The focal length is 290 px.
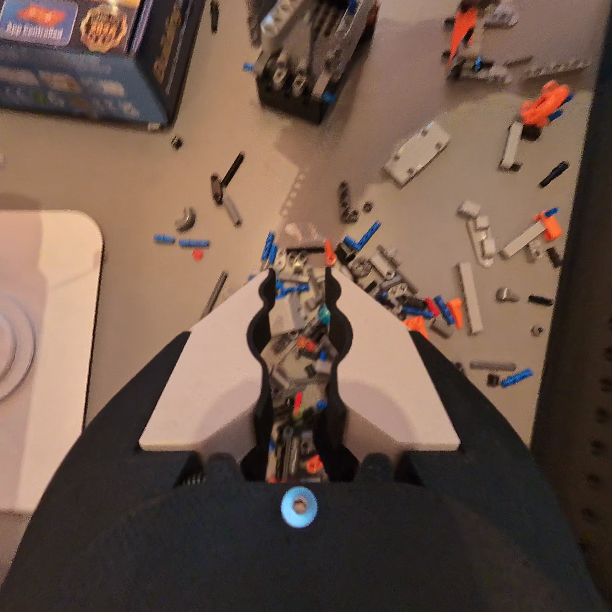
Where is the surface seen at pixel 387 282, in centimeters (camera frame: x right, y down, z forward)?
(6.2, -1.9, 22.9)

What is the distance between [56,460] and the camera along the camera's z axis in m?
0.22

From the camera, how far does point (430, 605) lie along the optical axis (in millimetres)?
40

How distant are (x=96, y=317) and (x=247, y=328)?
204 mm

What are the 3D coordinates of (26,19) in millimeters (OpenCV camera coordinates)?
(-190, -195, 194)

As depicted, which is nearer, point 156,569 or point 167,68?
point 156,569

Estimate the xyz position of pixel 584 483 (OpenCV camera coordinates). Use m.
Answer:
(0.184, 0.117, 0.200)

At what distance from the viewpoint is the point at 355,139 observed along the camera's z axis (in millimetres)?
250

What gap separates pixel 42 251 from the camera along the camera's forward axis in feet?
0.77

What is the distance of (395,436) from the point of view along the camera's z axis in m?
0.07

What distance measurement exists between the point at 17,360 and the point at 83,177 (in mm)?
156

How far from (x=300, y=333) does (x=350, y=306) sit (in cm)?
12.5

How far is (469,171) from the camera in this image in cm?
24.6

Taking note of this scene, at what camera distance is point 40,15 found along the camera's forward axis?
0.639ft

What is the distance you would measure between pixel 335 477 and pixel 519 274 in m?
0.21

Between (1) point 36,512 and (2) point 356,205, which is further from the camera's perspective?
(2) point 356,205

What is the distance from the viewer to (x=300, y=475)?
0.711 ft

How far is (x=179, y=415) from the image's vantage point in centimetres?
6.8

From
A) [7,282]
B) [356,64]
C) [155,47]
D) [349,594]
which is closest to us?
[349,594]

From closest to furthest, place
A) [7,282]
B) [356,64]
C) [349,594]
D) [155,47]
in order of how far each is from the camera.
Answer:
[349,594] → [155,47] → [7,282] → [356,64]

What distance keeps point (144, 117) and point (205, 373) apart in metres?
0.26

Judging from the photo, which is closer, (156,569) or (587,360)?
(156,569)

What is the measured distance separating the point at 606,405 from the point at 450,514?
9.52 inches
